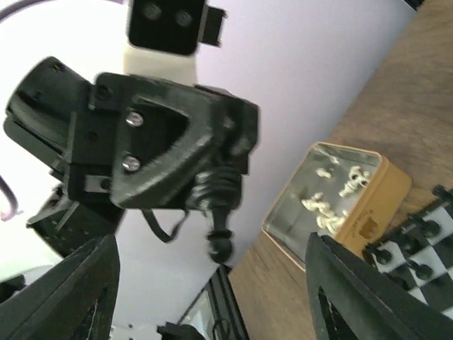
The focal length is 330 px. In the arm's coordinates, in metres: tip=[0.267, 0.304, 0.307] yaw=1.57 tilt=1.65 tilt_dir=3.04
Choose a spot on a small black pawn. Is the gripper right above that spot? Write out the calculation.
Small black pawn: at (423, 271)
Spot straight below the gripper: (214, 257)
Gap right in the picture ~ -0.003 m
Gap up in the picture ~ 0.192 m (measured parallel to the ground, though from here the point appears below the landing spot)
Picture right, in the arm's axes = (cos(yaw), sin(yaw)) = (cos(1.57), sin(1.57)) = (0.001, 1.000)
Picture up, in the arm's axes = (-sin(yaw), cos(yaw)) = (-1.000, 0.001)
Move = gap right * picture right + gap up * picture up = -0.003 * (0.001, 1.000) + 0.192 * (-1.000, 0.001) = (-0.192, -0.003) m
New position = tip + move = (0.267, 0.304) + (-0.192, -0.003) = (0.075, 0.301) m
Length of the move = sqrt((-0.192)**2 + (-0.003)**2) = 0.192 m
Lined up (within 0.02 m)? 0.192 >= 0.02, so no
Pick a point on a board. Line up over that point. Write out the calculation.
Board: at (451, 254)
Spot straight below the gripper: (214, 257)
Gap right in the picture ~ 0.027 m
Gap up in the picture ~ 0.191 m
Picture right, in the arm's axes = (cos(yaw), sin(yaw)) = (cos(1.57), sin(1.57)) = (0.001, 1.000)
Picture up, in the arm's axes = (-sin(yaw), cos(yaw)) = (-1.000, 0.001)
Move = gap right * picture right + gap up * picture up = 0.027 * (0.001, 1.000) + 0.191 * (-1.000, 0.001) = (-0.191, 0.027) m
New position = tip + move = (0.267, 0.304) + (-0.191, 0.027) = (0.076, 0.331) m
Length of the move = sqrt((-0.191)**2 + 0.027**2) = 0.193 m
Already lined up (within 0.02 m)? 0.193 >= 0.02, so no
